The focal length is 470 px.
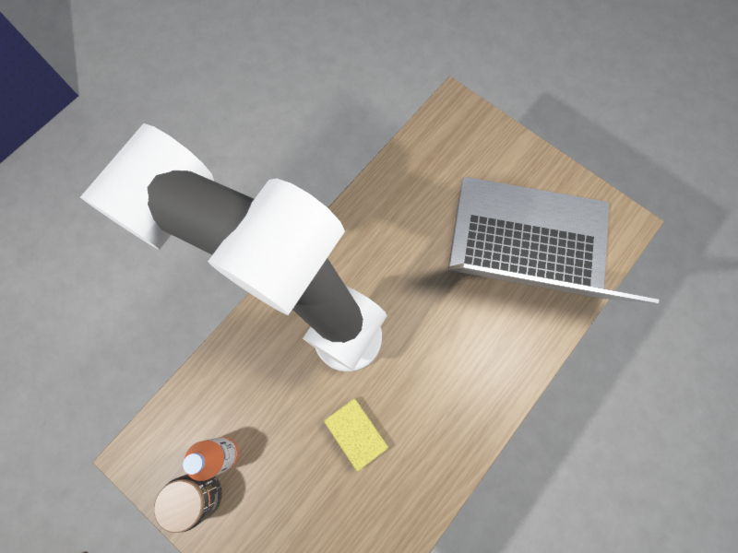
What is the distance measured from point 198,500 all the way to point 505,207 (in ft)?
2.663

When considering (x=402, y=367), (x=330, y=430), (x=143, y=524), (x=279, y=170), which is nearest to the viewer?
(x=330, y=430)

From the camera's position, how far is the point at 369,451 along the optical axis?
861mm

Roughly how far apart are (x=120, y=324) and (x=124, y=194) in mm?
1467

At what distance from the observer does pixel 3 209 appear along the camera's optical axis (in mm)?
1908

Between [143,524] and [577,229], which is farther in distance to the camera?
[143,524]

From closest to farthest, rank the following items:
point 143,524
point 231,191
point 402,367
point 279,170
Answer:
point 231,191 → point 402,367 → point 143,524 → point 279,170

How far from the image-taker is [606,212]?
3.298 feet

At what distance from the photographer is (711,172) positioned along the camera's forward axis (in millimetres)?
1963

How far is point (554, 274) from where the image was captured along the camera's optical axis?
968 millimetres

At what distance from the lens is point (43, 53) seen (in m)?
2.112

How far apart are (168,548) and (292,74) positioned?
193.1cm

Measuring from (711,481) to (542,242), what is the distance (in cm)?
132.8

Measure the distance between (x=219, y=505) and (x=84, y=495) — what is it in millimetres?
1106

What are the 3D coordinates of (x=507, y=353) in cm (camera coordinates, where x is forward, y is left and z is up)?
(93.6, -27.9, -15.5)

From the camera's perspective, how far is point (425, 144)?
106.2cm

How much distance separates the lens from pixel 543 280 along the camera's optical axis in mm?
769

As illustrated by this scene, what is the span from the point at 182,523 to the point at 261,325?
0.367 meters

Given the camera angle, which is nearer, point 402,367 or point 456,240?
point 402,367

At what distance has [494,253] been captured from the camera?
978 mm

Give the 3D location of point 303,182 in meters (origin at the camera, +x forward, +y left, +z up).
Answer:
(1.944, 0.272, 0.391)

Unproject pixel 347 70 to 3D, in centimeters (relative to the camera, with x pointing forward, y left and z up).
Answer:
(209.4, 9.7, 92.7)
